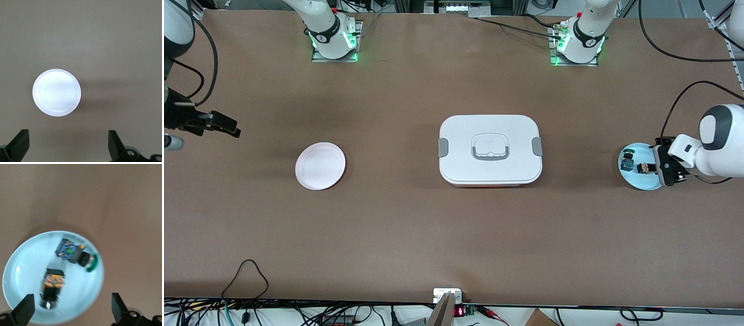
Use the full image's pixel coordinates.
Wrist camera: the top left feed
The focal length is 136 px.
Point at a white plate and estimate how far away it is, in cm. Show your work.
Pixel: (56, 92)
Edges: (32, 92), (81, 92)
Apparent span = 81 - 32 = 49 px
Actual span ~ 18.6 cm
Depth = focal length * actual span / apparent span = 136 * 18.6 / 49 = 51.6 cm
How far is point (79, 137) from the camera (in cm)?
55.4
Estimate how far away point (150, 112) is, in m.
0.535
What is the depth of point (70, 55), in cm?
50.9
